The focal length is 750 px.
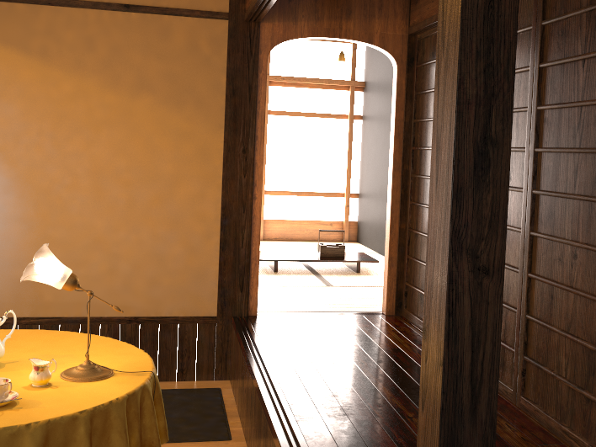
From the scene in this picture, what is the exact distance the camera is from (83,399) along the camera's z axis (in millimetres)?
2673

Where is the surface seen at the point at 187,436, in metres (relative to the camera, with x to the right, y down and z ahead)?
(-0.60, 1.16, 4.19)

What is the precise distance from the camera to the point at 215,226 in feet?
16.7

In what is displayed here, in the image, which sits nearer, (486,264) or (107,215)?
(486,264)

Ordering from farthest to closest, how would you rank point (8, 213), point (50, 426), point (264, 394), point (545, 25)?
point (8, 213)
point (264, 394)
point (545, 25)
point (50, 426)

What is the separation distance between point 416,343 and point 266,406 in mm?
1485

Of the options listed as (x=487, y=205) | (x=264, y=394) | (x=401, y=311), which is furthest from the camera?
(x=401, y=311)

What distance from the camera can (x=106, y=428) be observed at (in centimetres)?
265

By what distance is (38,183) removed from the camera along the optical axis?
4.86 m

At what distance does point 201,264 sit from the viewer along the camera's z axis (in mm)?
5097

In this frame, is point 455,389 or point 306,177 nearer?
point 455,389

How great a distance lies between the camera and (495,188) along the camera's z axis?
1.26 meters

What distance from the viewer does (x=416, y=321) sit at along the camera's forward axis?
5.06 m

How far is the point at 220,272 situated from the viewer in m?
5.11

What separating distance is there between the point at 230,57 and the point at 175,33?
1.28 feet

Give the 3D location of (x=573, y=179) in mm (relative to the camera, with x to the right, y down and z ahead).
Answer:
(1149, -181, 3054)

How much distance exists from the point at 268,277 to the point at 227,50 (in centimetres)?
244

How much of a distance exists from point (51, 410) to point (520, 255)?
83.7 inches

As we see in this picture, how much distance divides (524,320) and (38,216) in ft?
10.2

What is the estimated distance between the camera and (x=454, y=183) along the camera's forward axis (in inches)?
49.0

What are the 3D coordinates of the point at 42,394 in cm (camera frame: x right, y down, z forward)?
(-90, 60, 271)

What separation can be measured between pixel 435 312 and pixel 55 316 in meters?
4.11

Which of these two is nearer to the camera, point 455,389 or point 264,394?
point 455,389
